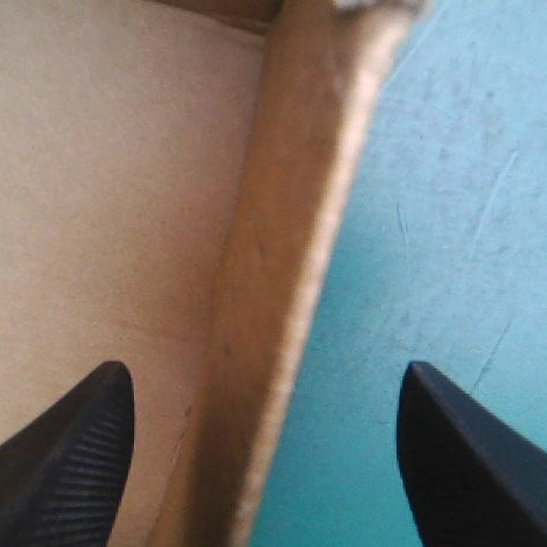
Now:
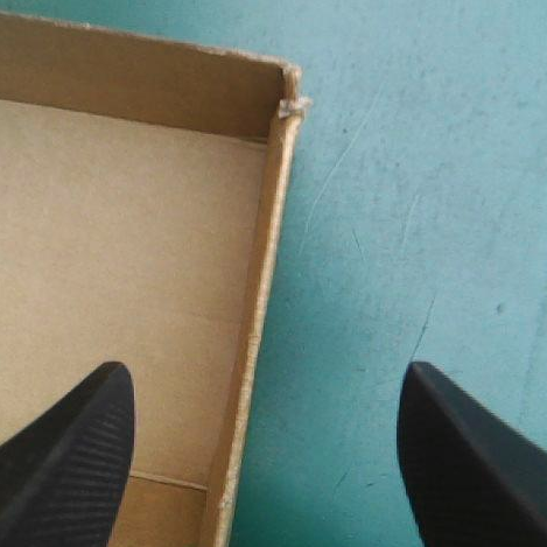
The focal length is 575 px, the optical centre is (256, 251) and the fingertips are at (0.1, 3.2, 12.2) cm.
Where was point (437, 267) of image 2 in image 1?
[524, 277]
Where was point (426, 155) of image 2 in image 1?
[541, 82]
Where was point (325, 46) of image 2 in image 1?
out of view
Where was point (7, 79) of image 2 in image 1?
out of view
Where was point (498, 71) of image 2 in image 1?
out of view
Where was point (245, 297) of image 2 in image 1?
[212, 305]
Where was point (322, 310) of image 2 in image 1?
[331, 331]
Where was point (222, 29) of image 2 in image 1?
out of view
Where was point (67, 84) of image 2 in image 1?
out of view
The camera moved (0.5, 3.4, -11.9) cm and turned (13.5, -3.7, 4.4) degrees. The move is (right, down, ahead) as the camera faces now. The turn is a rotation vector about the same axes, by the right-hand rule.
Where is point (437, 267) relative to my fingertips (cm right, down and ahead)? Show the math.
Match in image 1: (524, 277)
Lens distortion: small
With the camera's turn undone = (524, 277) rotated by (-13.5, 3.7, -4.4) degrees = (588, 396)
Shift in x = 588 − 437 = 151 px
Pixels from centre = 588 − 256 = 332 px
Depth = (focal length × move right − pixels from centre × move ahead) ÷ shift = (575 × 0.5 − 332 × (-11.9)) ÷ 151 = (287.5 − (-3950.8)) ÷ 151 = 4238.3 ÷ 151 = 28.1 cm
Right of the camera = (x − centre x) × depth ÷ focal length = (437 − 256) × 28.1 ÷ 575 = 8.8 cm
Down from the camera = (y − centre y) × depth ÷ focal length = (267 − 251) × 28.1 ÷ 575 = 0.8 cm
Offset = (right, down, depth) − fingertips = (8.8, 0.8, 28.1) − (0.1, 3.2, 12.2) = (8.7, -2.4, 15.9) cm
Between the fingers? no
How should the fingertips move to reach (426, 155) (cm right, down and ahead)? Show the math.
Match in image 1: (541, 82)
Lens distortion: small
With the camera's turn undone = (541, 82) rotated by (-13.5, 3.7, -4.4) degrees = (566, 197)
Shift in x = 566 − 426 = 140 px
Pixels from centre = 566 − 256 = 310 px
Depth = (focal length × move right − pixels from centre × move ahead) ÷ shift = (575 × 0.5 − 310 × (-11.9)) ÷ 140 = (287.5 − (-3689)) ÷ 140 = 3976.5 ÷ 140 = 28.4 cm
Right of the camera = (x − centre x) × depth ÷ focal length = (426 − 256) × 28.4 ÷ 575 = 8.4 cm
Down from the camera = (y − centre y) × depth ÷ focal length = (155 − 251) × 28.4 ÷ 575 = -4.7 cm
Offset = (right, down, depth) − fingertips = (8.4, -4.7, 28.4) − (0.1, 3.2, 12.2) = (8.3, -7.9, 16.2) cm
Between the fingers? no
